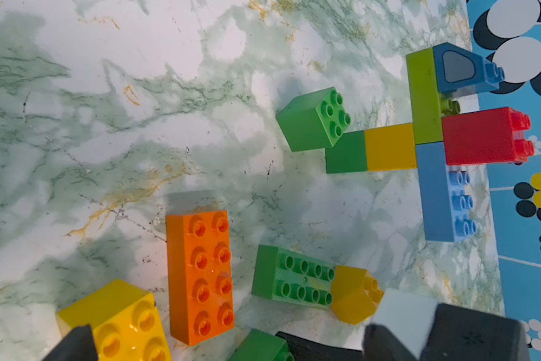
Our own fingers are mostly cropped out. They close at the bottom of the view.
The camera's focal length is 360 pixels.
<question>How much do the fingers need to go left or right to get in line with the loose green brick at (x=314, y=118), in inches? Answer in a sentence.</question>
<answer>Seen from the wrist camera, the loose green brick at (x=314, y=118) is offset from the fingertips by 2.6 inches right.</answer>
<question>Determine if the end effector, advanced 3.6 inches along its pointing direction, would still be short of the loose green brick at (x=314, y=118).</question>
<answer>Yes.</answer>
